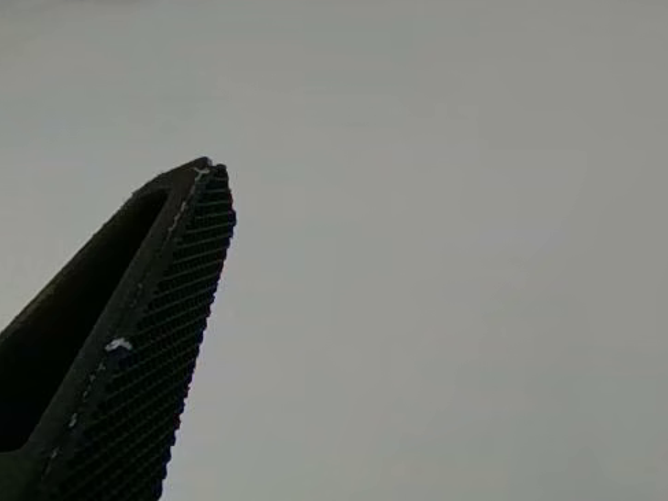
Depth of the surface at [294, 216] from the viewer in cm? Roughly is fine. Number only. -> 36
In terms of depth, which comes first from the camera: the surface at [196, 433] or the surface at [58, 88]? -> surface at [196, 433]
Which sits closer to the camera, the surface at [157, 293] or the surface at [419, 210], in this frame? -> surface at [157, 293]
